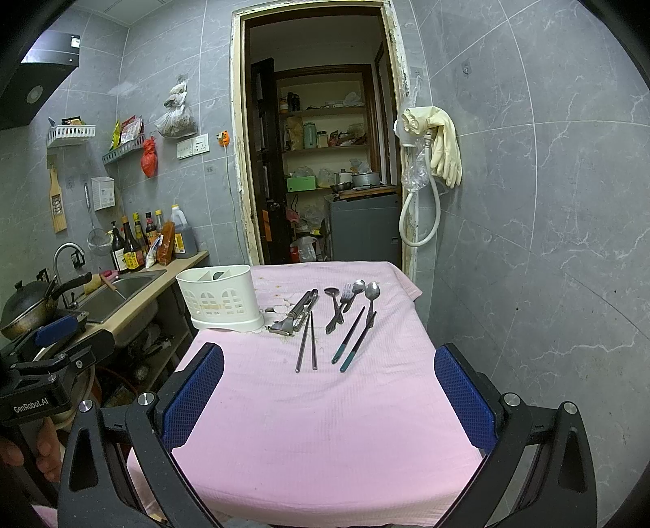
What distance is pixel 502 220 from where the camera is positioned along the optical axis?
53.3 centimetres

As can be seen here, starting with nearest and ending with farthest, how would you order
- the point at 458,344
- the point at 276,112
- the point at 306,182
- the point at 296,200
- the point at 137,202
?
1. the point at 458,344
2. the point at 137,202
3. the point at 276,112
4. the point at 306,182
5. the point at 296,200

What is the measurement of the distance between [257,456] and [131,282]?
39.88 inches

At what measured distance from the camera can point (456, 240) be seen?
2.768 ft

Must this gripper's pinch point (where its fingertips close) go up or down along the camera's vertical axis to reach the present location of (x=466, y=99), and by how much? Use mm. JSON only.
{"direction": "up", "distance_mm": 588}

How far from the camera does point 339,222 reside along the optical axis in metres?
1.386

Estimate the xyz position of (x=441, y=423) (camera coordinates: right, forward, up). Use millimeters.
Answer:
(149, 260, -195)

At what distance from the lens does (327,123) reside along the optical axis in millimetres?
2014

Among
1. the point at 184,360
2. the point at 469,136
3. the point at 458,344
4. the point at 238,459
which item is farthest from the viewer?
the point at 458,344

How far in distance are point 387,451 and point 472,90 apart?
88.8 centimetres

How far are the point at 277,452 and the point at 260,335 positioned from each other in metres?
0.268

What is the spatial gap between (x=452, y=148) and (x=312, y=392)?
2.609 feet

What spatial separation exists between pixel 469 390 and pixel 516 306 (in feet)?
1.970

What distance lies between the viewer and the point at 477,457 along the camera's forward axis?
7.81 inches

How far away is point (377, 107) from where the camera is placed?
1797 millimetres

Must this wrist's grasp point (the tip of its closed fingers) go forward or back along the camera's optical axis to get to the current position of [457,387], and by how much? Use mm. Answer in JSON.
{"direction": "back", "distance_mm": 48}

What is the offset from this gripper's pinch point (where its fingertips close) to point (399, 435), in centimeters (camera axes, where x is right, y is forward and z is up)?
(8.9, 12.9, -16.6)

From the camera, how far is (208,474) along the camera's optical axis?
0.205 meters

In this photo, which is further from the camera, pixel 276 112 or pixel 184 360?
pixel 276 112

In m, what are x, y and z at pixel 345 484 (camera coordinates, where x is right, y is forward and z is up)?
(0.020, 0.203, -0.232)

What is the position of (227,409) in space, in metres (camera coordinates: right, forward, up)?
(-0.147, 0.309, -0.199)

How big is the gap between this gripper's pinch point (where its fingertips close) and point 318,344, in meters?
0.334

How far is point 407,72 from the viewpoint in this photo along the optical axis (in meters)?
0.758

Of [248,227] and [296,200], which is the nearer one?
[248,227]

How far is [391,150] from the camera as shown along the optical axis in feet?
5.788

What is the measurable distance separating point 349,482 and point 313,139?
2316mm

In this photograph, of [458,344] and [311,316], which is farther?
[458,344]
